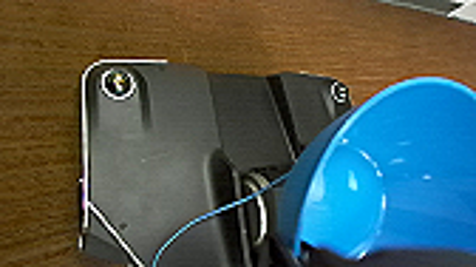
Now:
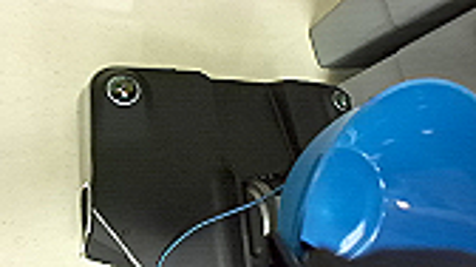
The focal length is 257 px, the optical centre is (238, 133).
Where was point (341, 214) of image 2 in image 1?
moved
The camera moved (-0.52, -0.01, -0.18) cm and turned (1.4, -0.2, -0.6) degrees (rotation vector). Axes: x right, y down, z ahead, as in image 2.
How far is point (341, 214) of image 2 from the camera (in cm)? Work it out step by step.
Same point in image 1: it moved, so can't triangulate
Depth by eye ≈ 18.7 cm
